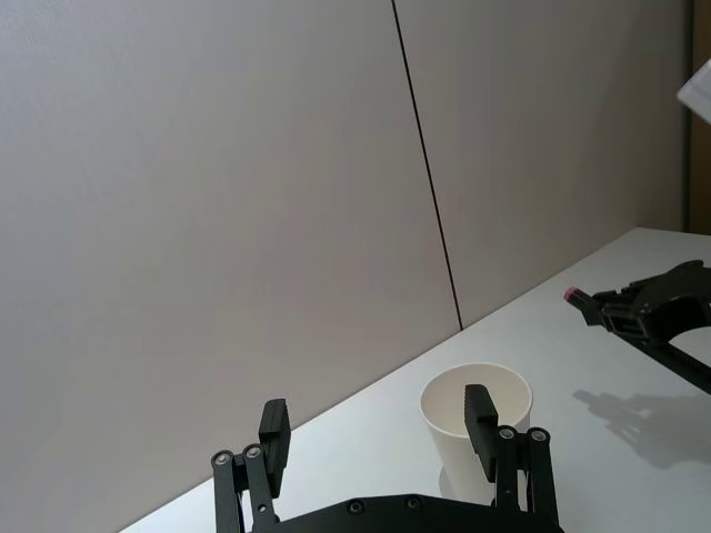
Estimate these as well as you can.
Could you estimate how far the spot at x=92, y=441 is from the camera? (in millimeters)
425 millimeters.
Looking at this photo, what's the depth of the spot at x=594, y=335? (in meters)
0.537 meters.
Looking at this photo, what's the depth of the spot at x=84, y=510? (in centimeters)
43.3 centimeters.
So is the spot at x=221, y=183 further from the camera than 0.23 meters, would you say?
Yes.
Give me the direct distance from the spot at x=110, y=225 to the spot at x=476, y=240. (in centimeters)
43.7 centimeters.
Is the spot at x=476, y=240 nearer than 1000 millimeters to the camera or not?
Yes.
